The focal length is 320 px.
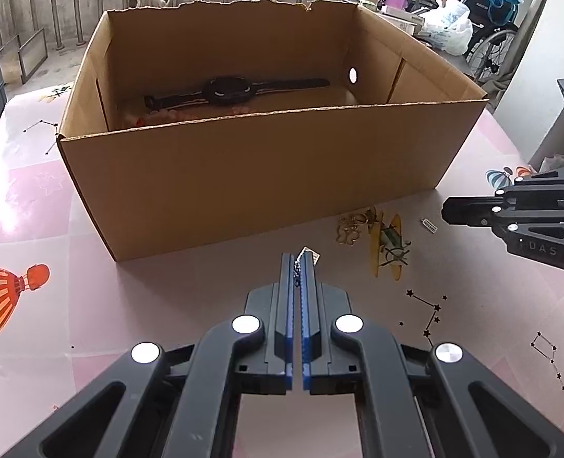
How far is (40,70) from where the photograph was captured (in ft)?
3.916

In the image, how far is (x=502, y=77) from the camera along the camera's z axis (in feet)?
3.990

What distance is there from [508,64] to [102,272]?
1.803 m

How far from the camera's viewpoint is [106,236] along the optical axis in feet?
0.600

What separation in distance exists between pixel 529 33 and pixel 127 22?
5.502 ft

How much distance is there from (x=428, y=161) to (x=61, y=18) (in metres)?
2.072

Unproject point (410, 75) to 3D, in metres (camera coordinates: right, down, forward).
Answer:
(0.130, -0.152, 0.277)

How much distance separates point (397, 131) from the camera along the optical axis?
0.634 feet

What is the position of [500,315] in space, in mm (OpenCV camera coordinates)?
(183, 81, 219)

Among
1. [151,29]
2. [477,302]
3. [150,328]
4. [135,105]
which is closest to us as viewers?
[150,328]

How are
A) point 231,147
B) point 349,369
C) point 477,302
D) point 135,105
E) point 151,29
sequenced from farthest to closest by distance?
point 135,105 > point 151,29 > point 477,302 > point 231,147 > point 349,369

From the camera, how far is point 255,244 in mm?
236

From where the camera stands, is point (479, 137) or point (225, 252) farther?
point (479, 137)

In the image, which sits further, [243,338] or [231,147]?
[231,147]

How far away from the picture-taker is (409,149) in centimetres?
21.8

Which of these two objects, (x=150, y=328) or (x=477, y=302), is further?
(x=477, y=302)

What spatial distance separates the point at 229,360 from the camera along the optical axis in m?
0.071

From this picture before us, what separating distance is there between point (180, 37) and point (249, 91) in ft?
0.323

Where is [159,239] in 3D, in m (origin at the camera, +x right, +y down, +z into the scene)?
(-0.082, 0.009, 0.204)

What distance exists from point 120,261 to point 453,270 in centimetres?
26.2

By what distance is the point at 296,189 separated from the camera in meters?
0.210

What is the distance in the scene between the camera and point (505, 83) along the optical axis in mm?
1189

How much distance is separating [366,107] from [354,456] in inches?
8.17
